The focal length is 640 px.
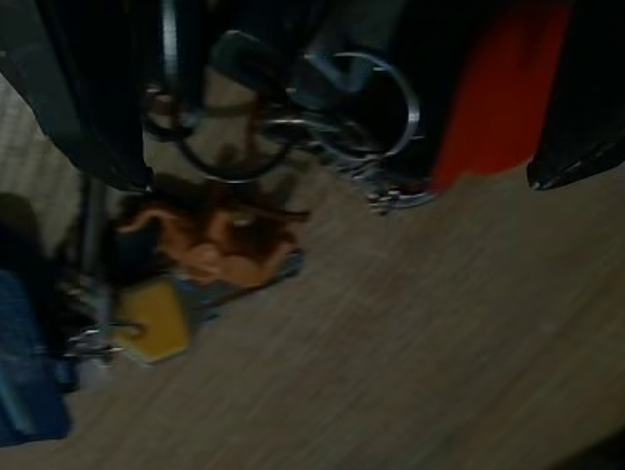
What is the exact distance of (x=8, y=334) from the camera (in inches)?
6.20

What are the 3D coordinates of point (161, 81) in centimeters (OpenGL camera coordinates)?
(-3.2, 3.3, -13.4)

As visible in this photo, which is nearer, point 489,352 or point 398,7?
point 398,7

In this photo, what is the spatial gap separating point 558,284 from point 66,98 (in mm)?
190

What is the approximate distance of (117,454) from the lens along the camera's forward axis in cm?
23.3

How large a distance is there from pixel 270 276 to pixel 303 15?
69mm

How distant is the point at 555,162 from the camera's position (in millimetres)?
106

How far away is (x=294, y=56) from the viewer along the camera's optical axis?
13.1 centimetres

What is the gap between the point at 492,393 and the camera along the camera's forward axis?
0.858 ft

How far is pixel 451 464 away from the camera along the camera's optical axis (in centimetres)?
29.3

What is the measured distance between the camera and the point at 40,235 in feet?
0.522

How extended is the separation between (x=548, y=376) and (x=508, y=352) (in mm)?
31

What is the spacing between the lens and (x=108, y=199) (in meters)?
0.154

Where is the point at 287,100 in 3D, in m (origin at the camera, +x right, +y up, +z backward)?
(-0.005, 0.029, -0.140)

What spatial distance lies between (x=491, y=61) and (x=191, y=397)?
14.8cm

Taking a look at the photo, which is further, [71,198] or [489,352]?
[489,352]

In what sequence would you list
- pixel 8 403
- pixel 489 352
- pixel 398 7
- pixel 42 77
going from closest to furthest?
pixel 42 77 → pixel 398 7 → pixel 8 403 → pixel 489 352

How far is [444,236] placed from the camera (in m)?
0.194

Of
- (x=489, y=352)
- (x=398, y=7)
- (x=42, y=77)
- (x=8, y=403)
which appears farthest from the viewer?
(x=489, y=352)

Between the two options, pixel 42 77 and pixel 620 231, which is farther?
pixel 620 231

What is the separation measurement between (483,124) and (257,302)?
0.287 feet

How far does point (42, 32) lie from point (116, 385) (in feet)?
0.520

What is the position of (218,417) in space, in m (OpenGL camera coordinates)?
(-0.034, -0.067, -0.230)
